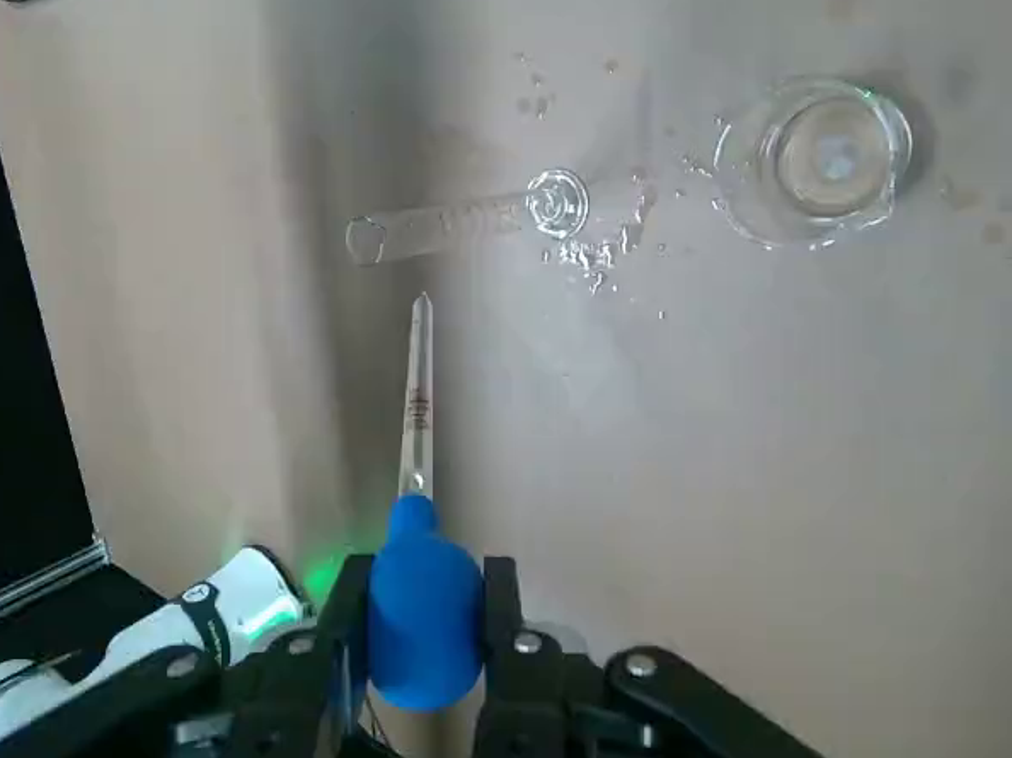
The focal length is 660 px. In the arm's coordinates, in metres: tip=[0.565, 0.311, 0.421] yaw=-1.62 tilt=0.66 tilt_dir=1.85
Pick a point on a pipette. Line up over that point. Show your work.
Pipette: pixel (421, 602)
Where the gripper would land: (802, 283)
Error right in the picture ≈ 0.013 m (measured in the arm's xy plane; from this camera angle, the point appears left of the landing spot)
Error up in the picture ≈ 0.014 m (measured in the arm's xy plane; from this camera angle, the point appears below the landing spot)
Picture right, in the arm's axes = (cos(yaw), sin(yaw)) = (cos(-1.62), sin(-1.62)) = (-0.049, -0.999)
Picture up, in the arm's axes = (-sin(yaw), cos(yaw)) = (0.999, -0.049)
Move = error right × picture right + error up × picture up = 0.013 × (-0.049, -0.999) + 0.014 × (0.999, -0.049) = (0.013, -0.014) m
Target = tip + move = (0.565, 0.311) + (0.013, -0.014) = (0.578, 0.297) m
Distance to move = √(0.013² + (-0.014)²) = 0.019 m
Already lined up (within 0.02 m)? 0.019 < 0.02, so yes
